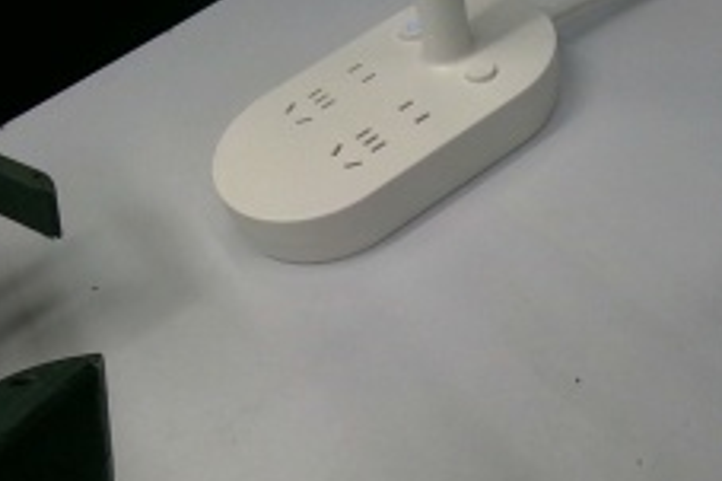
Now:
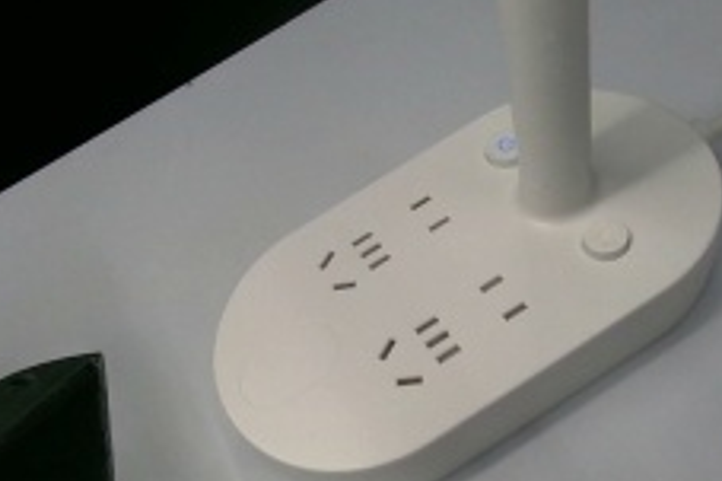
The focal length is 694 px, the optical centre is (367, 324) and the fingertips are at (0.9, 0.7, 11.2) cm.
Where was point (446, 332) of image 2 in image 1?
[377, 135]
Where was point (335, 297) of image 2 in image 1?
[298, 128]
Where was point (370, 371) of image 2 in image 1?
[325, 163]
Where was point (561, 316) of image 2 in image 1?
[453, 116]
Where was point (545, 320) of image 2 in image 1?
[442, 119]
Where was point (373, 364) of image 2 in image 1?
[328, 159]
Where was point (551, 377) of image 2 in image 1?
[449, 155]
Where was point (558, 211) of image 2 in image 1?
[448, 58]
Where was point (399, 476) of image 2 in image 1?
[347, 230]
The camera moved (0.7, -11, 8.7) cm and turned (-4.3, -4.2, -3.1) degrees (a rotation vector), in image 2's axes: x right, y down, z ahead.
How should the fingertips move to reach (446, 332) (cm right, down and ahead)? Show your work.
Match in image 1: (377, 135)
Lens distortion: small
Without the rotation = (377, 135) rotated by (4.3, 4.2, 3.1) degrees = (441, 79)
Parallax in y = 79 - 332 = -253 px
Pixels from centre = 79 - 324 = -245 px
Depth = (focal length * move down - pixels from centre * move ahead) / parallax = (694 * (-11) - (-245) * 8.7) / (-253) = (-7634 - (-2131.5)) / (-253) = -5502.5 / (-253) = 21.7 cm
Right of the camera = (x - centre x) * depth / focal length = (446 - 367) * 21.7 / 694 = 2.5 cm
Down from the camera = (y - centre y) * depth / focal length = (332 - 324) * 21.7 / 694 = 0.3 cm
Offset = (right, down, depth) - fingertips = (2.5, 0.3, 21.7) - (0.9, 0.7, 11.2) = (1.6, -0.4, 10.5) cm
Is that point where the fingertips would close? no
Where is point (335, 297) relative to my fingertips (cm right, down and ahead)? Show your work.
Match in image 1: (298, 128)
Lens distortion: small
Without the rotation = (298, 128) rotated by (4.3, 4.2, 3.1) degrees = (360, 69)
Parallax in y = 69 - 297 = -228 px
Pixels from centre = 69 - 324 = -255 px
Depth = (focal length * move down - pixels from centre * move ahead) / parallax = (694 * (-11) - (-255) * 8.7) / (-228) = (-7634 - (-2218.5)) / (-228) = -5415.5 / (-228) = 23.8 cm
Right of the camera = (x - centre x) * depth / focal length = (335 - 367) * 23.8 / 694 = -1.1 cm
Down from the camera = (y - centre y) * depth / focal length = (297 - 324) * 23.8 / 694 = -0.9 cm
Offset = (right, down, depth) - fingertips = (-1.1, -0.9, 23.8) - (0.9, 0.7, 11.2) = (-2.0, -1.6, 12.6) cm
Is that point where the fingertips would close? no
